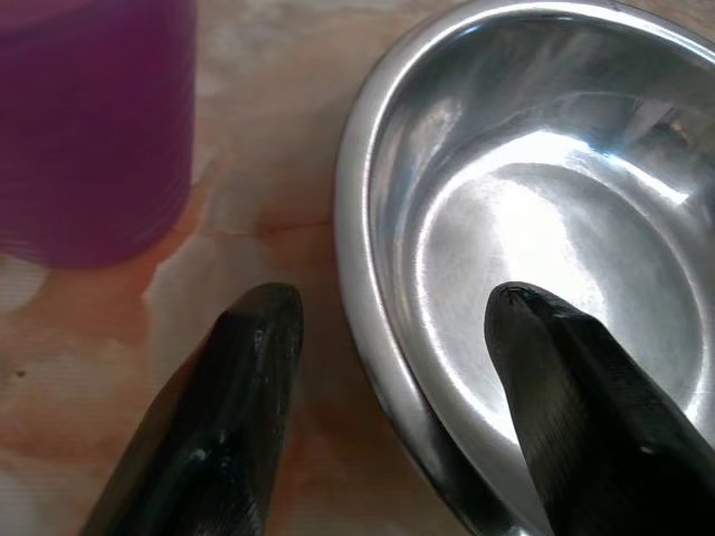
point x=483, y=39 or point x=554, y=319 farther away:
Point x=483, y=39
distance camera to point x=492, y=114:
157 millimeters
nearer to lens (point x=76, y=312 / point x=693, y=226):
Point x=76, y=312
point x=610, y=103 observed depth:
170 millimeters
depth reading for point x=665, y=377:
153 millimeters
